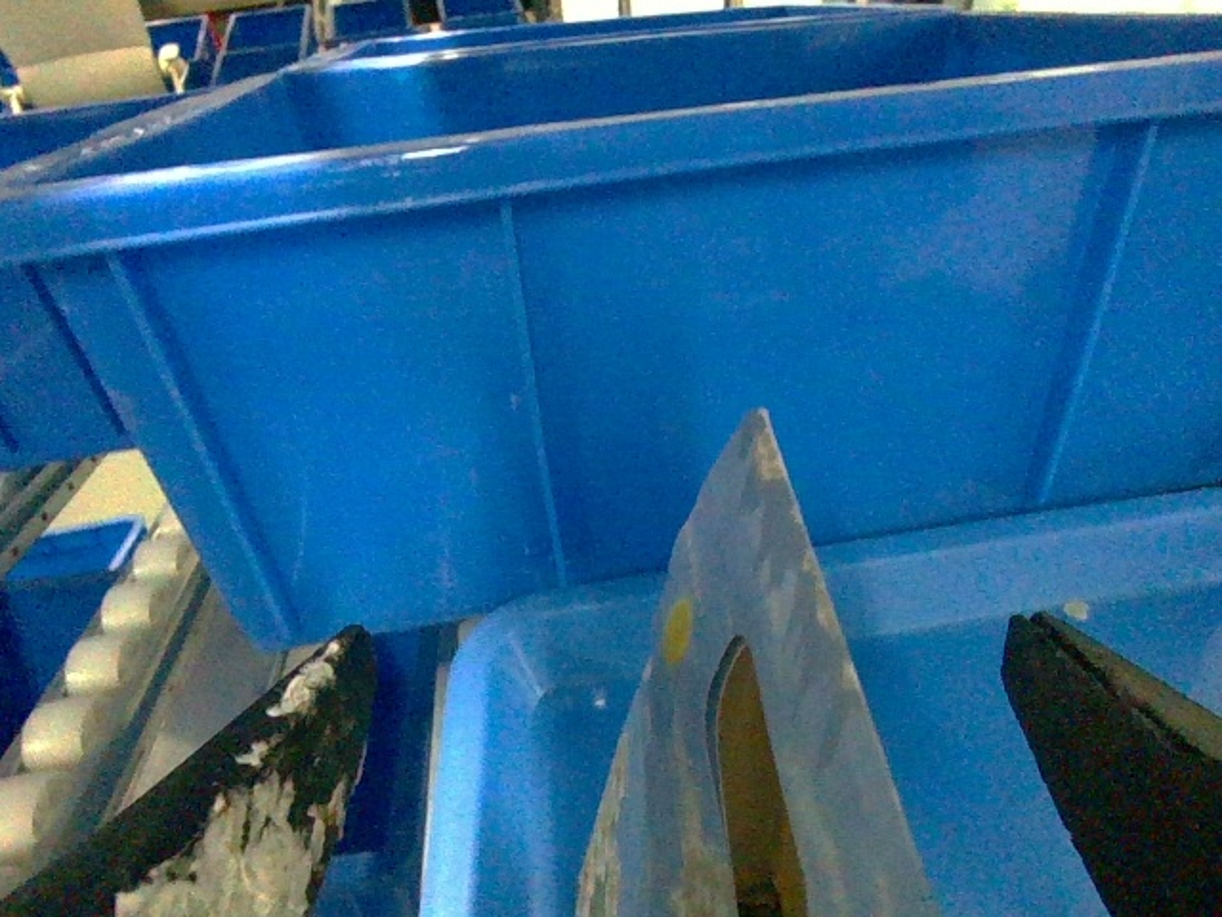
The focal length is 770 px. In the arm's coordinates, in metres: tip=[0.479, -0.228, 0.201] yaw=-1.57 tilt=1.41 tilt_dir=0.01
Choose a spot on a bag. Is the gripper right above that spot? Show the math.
Bag: pixel (764, 652)
Spot straight below the gripper: (697, 834)
Gap right in the picture ≈ 0.011 m
Gap up in the picture ≈ 0.009 m
Picture right, in the arm's axes = (cos(yaw), sin(yaw)) = (cos(-1.57), sin(-1.57)) = (0.001, -1.000)
Picture up, in the arm's axes = (-sin(yaw), cos(yaw)) = (1.000, 0.001)
Move = gap right × picture right + gap up × picture up = 0.011 × (0.001, -1.000) + 0.009 × (1.000, 0.001) = (0.009, -0.011) m
New position = tip + move = (0.479, -0.228) + (0.009, -0.011) = (0.488, -0.239) m
Length of the move = √(0.009² + (-0.011)²) = 0.014 m
Lined up (within 0.02 m)? 0.014 < 0.02, so yes
